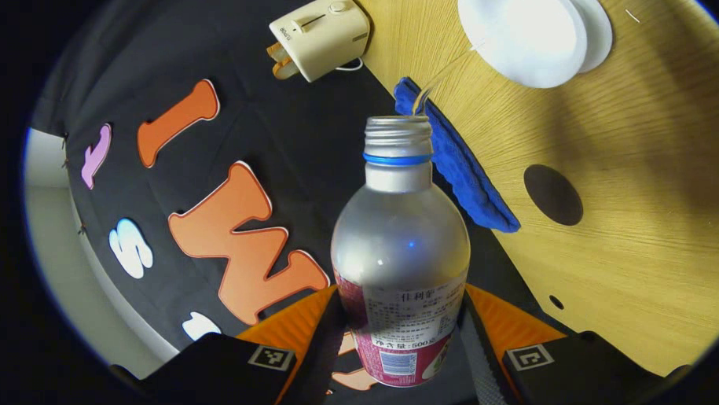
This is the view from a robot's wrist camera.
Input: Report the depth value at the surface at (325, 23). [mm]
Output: 304mm
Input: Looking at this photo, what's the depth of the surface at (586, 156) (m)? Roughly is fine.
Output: 0.13m
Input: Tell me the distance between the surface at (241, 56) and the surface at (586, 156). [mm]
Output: 659mm
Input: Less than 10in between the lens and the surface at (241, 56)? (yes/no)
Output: no
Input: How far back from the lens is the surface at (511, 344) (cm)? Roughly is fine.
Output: 7cm
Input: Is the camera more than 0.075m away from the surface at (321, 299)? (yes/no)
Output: yes
